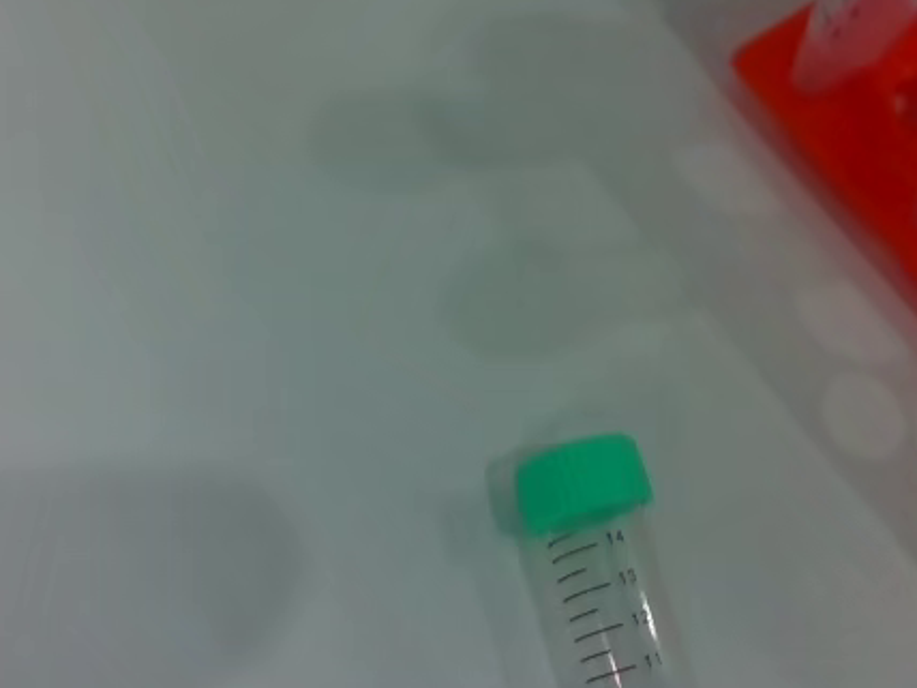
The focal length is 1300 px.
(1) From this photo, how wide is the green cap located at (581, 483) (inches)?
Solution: 0.5 inches
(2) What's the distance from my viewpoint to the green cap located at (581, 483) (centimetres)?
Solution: 19.6 centimetres
